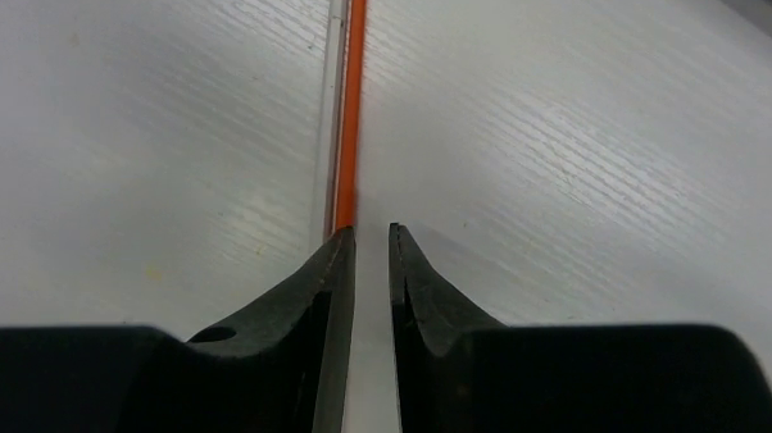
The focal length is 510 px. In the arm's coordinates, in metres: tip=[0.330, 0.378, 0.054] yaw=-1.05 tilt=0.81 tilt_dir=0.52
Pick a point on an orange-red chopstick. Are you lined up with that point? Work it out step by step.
Orange-red chopstick: pixel (349, 142)
Going straight down, the gripper lands at: (375, 223)
Gap right in the picture ~ -0.008 m
Gap up in the picture ~ 0.028 m
Picture right, in the arm's axes = (cos(yaw), sin(yaw)) = (cos(-1.05), sin(-1.05)) = (0.498, -0.867)
Picture up, in the arm's axes = (-sin(yaw), cos(yaw)) = (0.867, 0.498)
Move = gap right * picture right + gap up * picture up = -0.008 * (0.498, -0.867) + 0.028 * (0.867, 0.498) = (0.020, 0.021) m
Goal = tip + move = (0.330, 0.378) + (0.020, 0.021) = (0.350, 0.399) m
Length of the move = sqrt(0.020**2 + 0.021**2) = 0.029 m
Lined up (within 0.02 m)? 0.029 >= 0.02, so no
